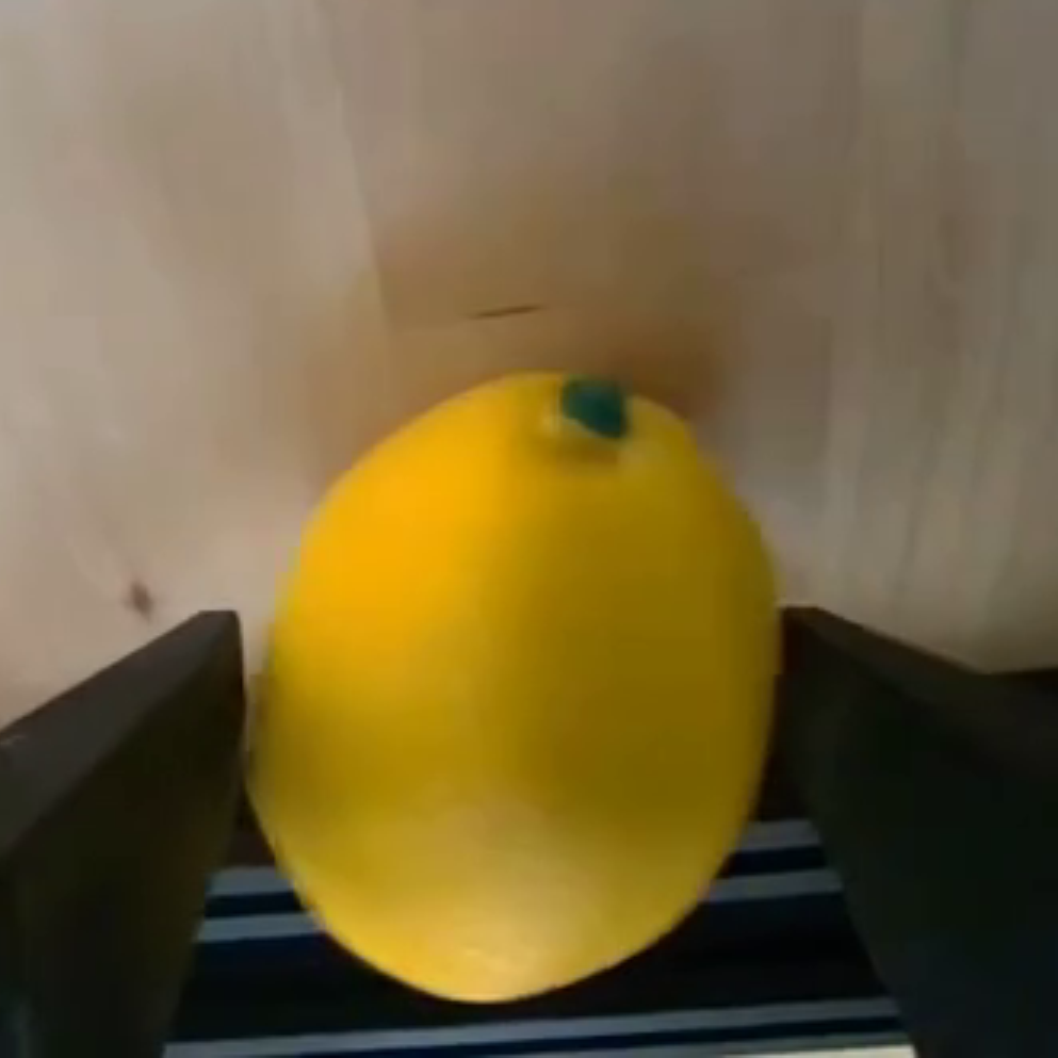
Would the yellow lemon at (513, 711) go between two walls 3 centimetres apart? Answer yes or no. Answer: No.
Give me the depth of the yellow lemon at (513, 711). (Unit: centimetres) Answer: 8.7 centimetres, roughly.
